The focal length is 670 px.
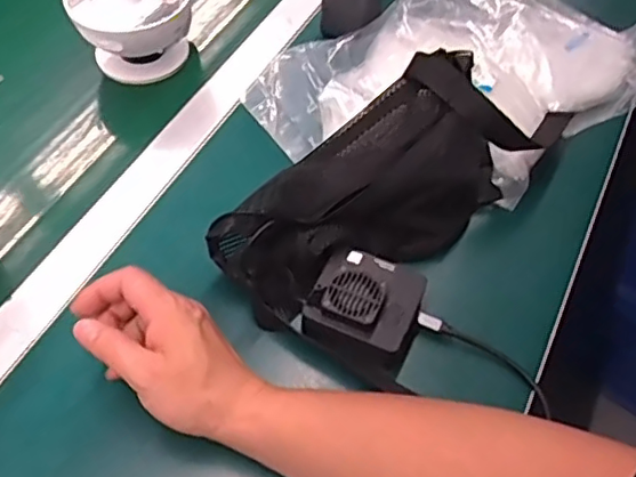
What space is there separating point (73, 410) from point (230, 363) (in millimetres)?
135

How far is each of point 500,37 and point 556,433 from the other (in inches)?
16.02

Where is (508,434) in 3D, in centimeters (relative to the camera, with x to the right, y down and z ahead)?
(11.3, 11.6, 39.9)

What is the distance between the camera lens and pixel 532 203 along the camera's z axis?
587 millimetres

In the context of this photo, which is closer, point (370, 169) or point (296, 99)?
point (370, 169)

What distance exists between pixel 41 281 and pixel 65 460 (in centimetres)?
14.6

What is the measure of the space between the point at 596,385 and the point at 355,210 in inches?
32.44

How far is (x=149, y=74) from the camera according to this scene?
0.673 meters

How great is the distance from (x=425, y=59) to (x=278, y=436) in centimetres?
32.3

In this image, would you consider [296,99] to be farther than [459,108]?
Yes

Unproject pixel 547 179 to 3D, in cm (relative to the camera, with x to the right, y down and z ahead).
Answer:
(20.5, -5.3, 60.1)

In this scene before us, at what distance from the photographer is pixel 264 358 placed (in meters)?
0.530

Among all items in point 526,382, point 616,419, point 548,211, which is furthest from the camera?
point 616,419

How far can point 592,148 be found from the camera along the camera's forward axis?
1.988 ft

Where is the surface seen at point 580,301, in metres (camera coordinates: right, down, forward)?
(0.414, 0.100, 1.061)

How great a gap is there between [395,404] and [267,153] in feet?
0.901

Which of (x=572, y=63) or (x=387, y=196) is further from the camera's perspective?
(x=572, y=63)

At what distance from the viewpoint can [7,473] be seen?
18.00 inches

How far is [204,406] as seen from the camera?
0.416 m

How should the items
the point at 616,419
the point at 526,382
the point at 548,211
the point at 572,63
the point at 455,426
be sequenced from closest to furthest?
1. the point at 455,426
2. the point at 526,382
3. the point at 548,211
4. the point at 572,63
5. the point at 616,419

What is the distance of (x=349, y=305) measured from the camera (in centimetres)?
48.6

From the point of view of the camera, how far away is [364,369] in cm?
50.0

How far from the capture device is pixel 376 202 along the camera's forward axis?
0.523 meters
